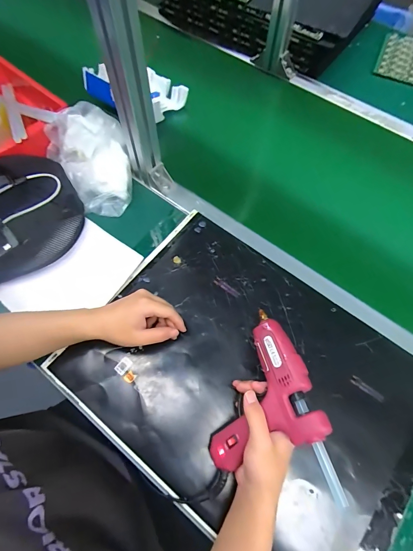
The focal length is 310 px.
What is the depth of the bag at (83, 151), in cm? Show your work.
Edge pixels: (57, 112), (125, 210)
Real size ≈ 21.9 cm
Size in the image = √((125 - 57)² + (210 - 112)²) = 119 px
Distance from the camera = focal length · real size / size in the image = 310 · 21.9 / 119 = 57.1 cm
